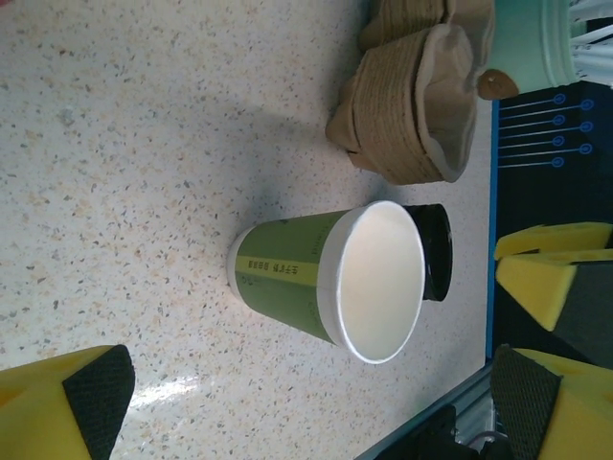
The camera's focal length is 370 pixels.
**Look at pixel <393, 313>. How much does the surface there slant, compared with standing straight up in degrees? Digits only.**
19

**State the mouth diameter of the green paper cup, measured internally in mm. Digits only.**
81

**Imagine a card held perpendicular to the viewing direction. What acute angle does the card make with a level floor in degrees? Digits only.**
46

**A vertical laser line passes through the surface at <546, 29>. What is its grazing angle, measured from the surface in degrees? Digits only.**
2

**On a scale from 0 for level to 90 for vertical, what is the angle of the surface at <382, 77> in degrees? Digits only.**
89

